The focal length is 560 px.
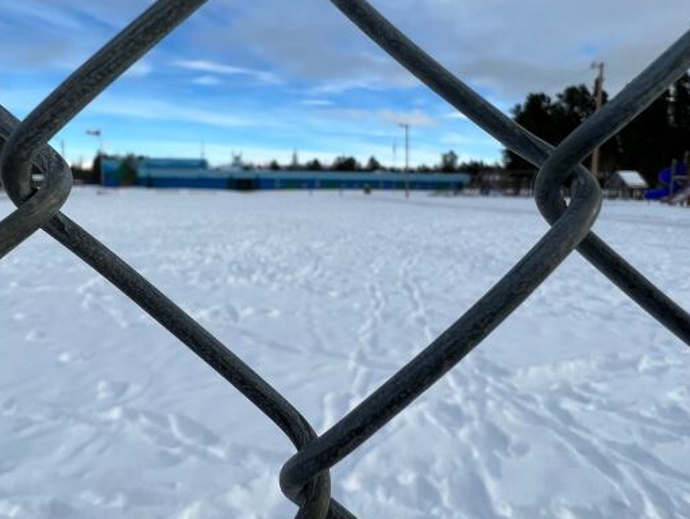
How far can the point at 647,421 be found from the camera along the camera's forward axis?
107 inches

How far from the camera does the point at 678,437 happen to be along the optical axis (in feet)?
8.42

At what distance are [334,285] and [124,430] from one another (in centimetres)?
346

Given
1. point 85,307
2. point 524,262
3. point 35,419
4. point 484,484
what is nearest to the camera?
point 524,262

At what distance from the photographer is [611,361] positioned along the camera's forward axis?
11.6ft

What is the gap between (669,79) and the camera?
47 cm

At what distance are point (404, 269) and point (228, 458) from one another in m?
4.78

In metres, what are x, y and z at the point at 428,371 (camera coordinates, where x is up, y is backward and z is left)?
(-0.09, -0.49, -0.07)

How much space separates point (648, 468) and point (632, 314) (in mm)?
2663

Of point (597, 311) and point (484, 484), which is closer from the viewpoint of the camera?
point (484, 484)

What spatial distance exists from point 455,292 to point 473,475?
134 inches

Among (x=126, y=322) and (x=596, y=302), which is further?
(x=596, y=302)

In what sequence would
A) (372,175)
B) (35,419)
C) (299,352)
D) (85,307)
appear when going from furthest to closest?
(372,175), (85,307), (299,352), (35,419)

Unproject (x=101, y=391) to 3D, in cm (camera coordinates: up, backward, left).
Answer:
(-68, -292, 127)

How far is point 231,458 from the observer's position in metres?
2.30

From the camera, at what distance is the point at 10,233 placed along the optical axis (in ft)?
1.42

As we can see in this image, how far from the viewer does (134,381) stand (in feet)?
10.1

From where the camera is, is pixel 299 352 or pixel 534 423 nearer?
pixel 534 423

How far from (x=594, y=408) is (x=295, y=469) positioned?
8.89ft

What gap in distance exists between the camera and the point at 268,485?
2.12 meters

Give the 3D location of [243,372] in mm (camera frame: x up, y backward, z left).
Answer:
(-105, -534, 96)

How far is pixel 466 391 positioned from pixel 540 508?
41.3 inches

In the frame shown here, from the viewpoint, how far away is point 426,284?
19.5 ft
